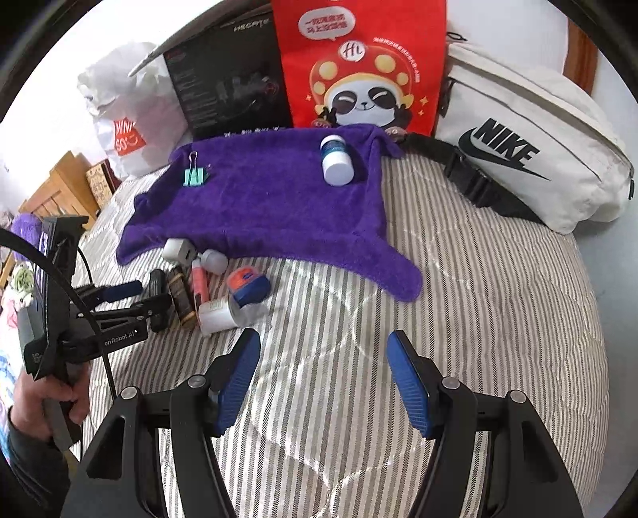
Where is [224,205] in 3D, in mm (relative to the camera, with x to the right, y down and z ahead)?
(-130, -85, 294)

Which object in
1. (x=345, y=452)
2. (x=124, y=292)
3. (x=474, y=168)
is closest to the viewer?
(x=345, y=452)

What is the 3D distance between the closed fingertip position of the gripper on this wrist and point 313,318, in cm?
8.3

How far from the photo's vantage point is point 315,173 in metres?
0.308

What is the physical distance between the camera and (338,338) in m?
0.199

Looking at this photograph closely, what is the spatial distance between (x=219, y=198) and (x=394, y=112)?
28.5cm

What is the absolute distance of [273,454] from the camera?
0.491 ft

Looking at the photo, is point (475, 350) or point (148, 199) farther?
point (148, 199)

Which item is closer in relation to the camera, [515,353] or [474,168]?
[515,353]

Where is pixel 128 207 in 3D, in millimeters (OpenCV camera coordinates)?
(-378, -122, 349)

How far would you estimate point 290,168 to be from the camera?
321mm

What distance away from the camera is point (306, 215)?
0.881ft

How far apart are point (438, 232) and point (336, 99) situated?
238 millimetres

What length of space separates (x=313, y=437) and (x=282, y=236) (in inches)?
6.76

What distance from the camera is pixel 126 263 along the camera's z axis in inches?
10.59

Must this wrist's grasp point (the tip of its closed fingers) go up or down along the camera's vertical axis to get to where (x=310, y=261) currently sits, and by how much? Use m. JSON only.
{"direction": "up", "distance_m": 0.046}

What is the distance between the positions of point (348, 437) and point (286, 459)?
0.170 feet

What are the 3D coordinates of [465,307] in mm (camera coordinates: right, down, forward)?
(133, 34, 200)

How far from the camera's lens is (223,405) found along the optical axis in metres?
0.067

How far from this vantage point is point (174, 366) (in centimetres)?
19.3

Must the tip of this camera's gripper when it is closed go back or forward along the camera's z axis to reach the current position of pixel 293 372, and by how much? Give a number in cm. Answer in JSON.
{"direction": "forward", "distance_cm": 5.8}

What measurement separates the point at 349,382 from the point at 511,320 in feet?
0.554

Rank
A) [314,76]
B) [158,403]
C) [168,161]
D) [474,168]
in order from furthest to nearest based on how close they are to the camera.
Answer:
[168,161] > [314,76] > [474,168] > [158,403]

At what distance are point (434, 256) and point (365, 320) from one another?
0.101 m

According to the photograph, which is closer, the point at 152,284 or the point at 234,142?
the point at 152,284

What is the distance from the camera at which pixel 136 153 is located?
1.080 feet

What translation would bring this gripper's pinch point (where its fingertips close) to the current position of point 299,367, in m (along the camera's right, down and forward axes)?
(-0.021, 0.043, 0.059)
